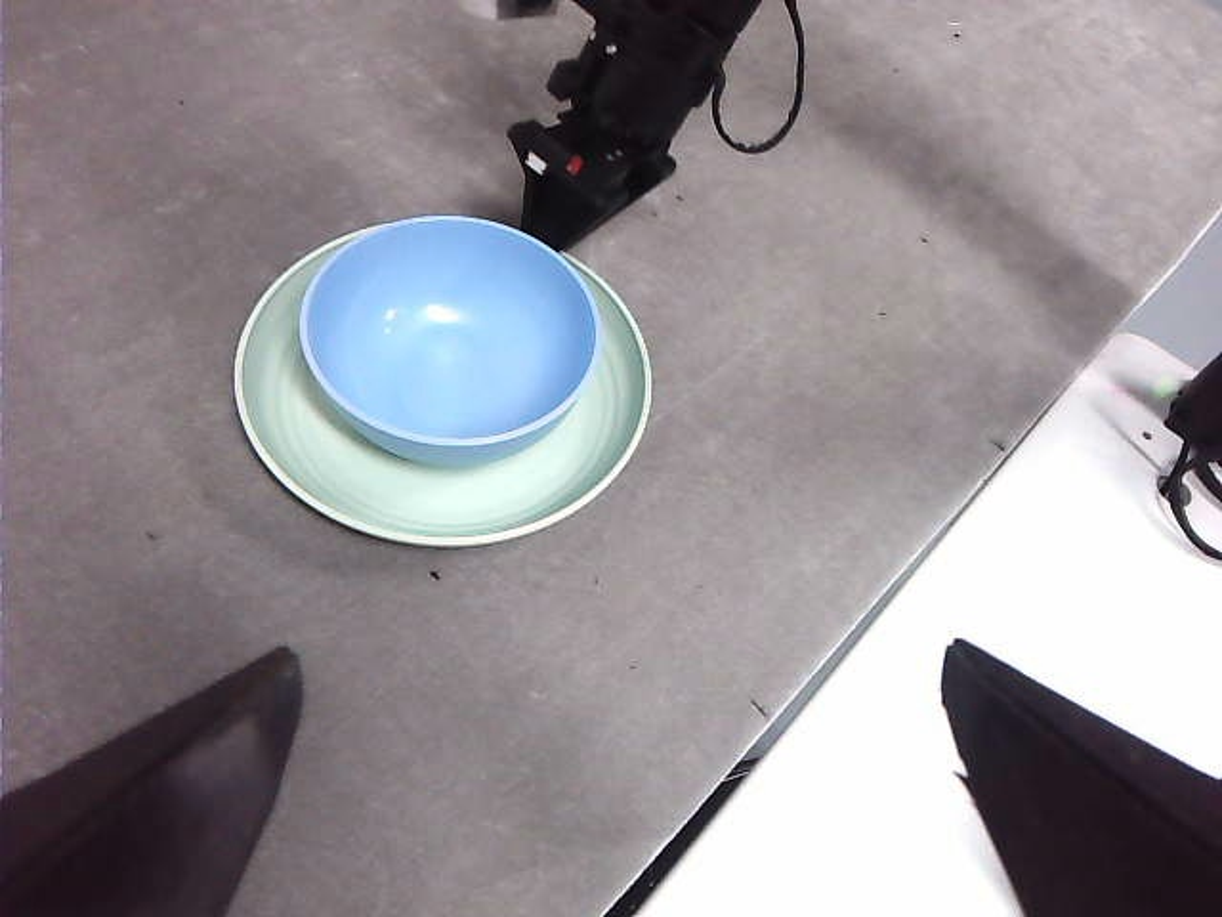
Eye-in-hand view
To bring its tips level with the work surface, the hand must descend 255 mm.
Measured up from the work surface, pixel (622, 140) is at 81 mm.
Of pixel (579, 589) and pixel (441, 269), pixel (579, 589) is lower.
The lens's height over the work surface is 373 mm.
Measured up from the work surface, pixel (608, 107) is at 96 mm.
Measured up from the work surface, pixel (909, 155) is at 0 mm.
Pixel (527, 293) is 31 mm above the work surface.
